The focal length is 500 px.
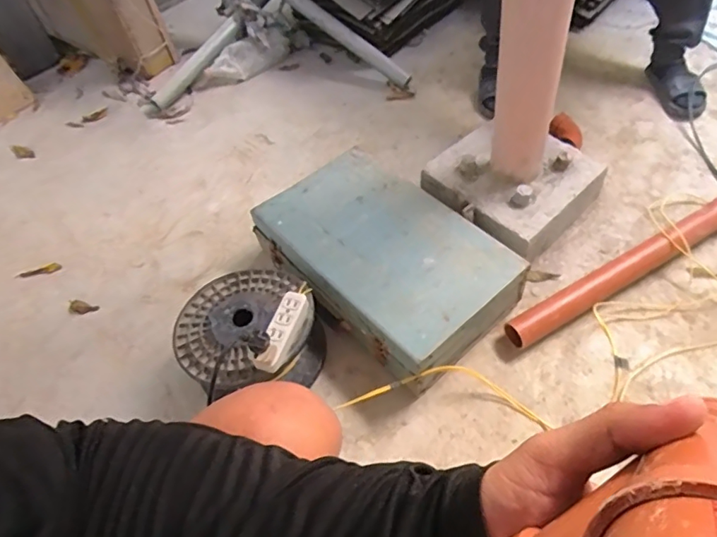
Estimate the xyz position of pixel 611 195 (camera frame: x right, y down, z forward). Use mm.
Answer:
(596, -173, 1138)

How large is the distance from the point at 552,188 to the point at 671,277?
11.82 inches

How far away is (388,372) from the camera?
0.92 metres

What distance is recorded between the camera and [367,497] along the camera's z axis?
26.0 cm

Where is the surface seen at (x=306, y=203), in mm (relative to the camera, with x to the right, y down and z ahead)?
(-107, -138, 1061)

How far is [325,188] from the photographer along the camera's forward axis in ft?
3.55

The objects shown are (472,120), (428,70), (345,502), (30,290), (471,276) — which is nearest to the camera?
(345,502)

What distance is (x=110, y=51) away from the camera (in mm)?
1818

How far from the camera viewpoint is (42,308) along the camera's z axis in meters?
1.10

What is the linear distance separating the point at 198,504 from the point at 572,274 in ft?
3.06

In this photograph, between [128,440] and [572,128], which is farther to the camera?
[572,128]

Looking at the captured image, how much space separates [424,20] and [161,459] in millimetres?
1633

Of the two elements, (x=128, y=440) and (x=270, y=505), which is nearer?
(x=270, y=505)

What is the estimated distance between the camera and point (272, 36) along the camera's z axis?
154.4 centimetres

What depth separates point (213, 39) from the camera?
149.4cm

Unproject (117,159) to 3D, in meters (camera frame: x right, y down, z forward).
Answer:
(-0.639, -0.293, 1.364)

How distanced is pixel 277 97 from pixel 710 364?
1.31 metres

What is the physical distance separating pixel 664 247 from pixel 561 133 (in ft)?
1.31

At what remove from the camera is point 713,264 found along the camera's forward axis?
39.00 inches

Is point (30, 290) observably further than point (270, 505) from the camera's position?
Yes

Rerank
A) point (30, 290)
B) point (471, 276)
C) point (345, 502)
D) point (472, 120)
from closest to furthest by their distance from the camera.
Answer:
point (345, 502) → point (471, 276) → point (30, 290) → point (472, 120)

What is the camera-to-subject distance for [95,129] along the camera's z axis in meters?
1.49

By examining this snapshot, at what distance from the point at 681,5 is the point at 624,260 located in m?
0.75
